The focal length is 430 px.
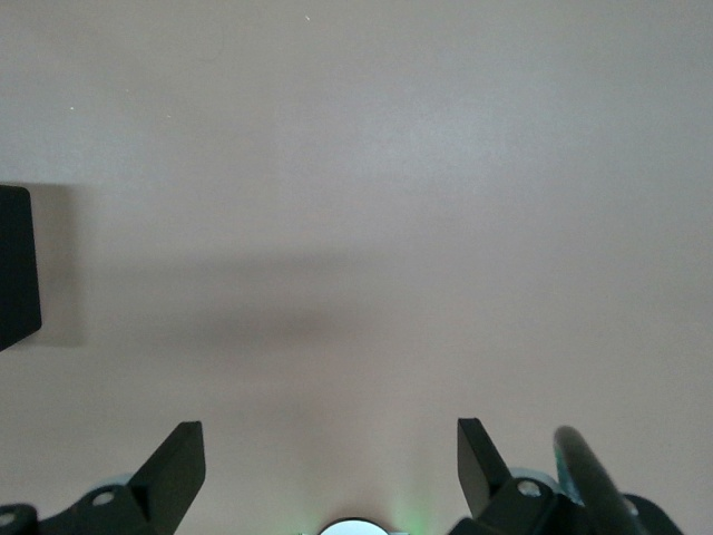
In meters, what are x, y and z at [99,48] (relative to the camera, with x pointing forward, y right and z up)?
(0.600, -0.365, 0.310)

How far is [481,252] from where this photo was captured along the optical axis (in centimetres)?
63.8

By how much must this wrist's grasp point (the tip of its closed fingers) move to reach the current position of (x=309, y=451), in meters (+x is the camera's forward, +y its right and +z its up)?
(0.540, -0.071, -0.240)

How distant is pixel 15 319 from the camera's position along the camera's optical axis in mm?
607

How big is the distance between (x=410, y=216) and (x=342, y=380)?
27.6 centimetres

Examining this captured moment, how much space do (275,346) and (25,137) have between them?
478mm

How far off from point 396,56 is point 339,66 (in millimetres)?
80

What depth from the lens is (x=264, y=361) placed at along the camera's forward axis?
0.68 metres

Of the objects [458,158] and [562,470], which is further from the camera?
[458,158]

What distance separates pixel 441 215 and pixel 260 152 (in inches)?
10.96

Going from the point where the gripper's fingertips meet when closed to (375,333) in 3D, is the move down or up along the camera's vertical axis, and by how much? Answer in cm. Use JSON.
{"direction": "down", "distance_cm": 4.0}

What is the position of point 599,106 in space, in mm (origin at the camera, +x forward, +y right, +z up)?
(597, 336, 227)

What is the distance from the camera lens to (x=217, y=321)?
2.193 ft

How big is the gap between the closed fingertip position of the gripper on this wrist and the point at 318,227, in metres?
0.49

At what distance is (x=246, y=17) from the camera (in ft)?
1.93

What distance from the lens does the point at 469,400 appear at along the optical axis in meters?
0.68

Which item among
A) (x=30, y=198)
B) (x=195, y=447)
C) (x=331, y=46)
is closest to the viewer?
(x=195, y=447)

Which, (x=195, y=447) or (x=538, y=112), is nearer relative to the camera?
(x=195, y=447)

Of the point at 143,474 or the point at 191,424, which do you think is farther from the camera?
the point at 191,424

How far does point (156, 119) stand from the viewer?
61.5 cm

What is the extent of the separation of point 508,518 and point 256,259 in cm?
58.9

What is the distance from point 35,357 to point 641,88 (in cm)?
99.6

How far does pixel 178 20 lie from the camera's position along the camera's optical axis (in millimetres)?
590

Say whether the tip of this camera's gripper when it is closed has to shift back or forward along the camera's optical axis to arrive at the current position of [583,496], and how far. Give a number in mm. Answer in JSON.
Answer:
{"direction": "back", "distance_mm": 46}

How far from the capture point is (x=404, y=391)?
26.80 inches

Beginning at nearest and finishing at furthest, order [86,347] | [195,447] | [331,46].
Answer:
[195,447]
[331,46]
[86,347]

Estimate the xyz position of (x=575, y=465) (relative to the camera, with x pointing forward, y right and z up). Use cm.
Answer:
(15.4, 7.8, -7.1)
